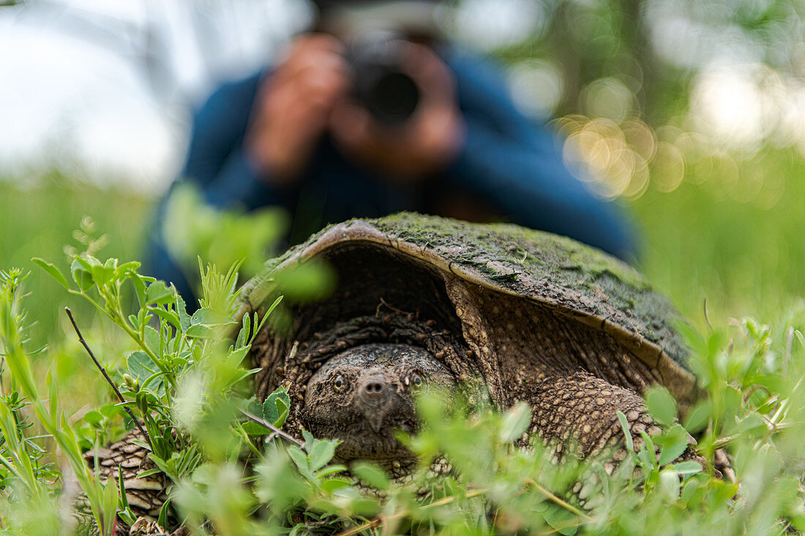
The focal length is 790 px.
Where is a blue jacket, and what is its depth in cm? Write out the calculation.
Pixel: (350, 190)
Opposite edges: (185, 170), (616, 206)
Span in pixels = √((616 − 185)² + (206 − 170)²) = 433 px
Actual span ≈ 62.9 cm
Depth = focal length × actual span ÷ span in pixels = 790 × 62.9 ÷ 433 = 114.8 cm
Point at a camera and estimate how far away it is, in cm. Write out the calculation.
Pixel: (383, 77)
Opposite edges: (367, 32), (399, 124)
Span in pixels = √((399 − 367)² + (124 − 32)²) = 97 px
Actual span ≈ 10.7 cm
Depth = focal length × actual span ÷ span in pixels = 790 × 10.7 ÷ 97 = 87.1 cm
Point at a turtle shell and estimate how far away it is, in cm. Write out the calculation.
Pixel: (476, 306)
Opposite edges: (247, 284), (672, 326)
Span in pixels = √((672 − 247)² + (326 − 284)²) = 427 px
Actual span ≈ 28.8 cm
Depth = focal length × actual span ÷ span in pixels = 790 × 28.8 ÷ 427 = 53.3 cm
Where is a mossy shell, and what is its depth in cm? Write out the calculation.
Pixel: (517, 278)
Opposite edges: (312, 236), (678, 319)
Span in pixels = √((678 − 312)² + (319 − 236)²) = 375 px
Actual span ≈ 24.8 cm
Depth = focal length × actual span ÷ span in pixels = 790 × 24.8 ÷ 375 = 52.2 cm
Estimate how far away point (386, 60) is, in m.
0.862
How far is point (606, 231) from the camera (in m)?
1.175
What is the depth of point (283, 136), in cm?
103.5
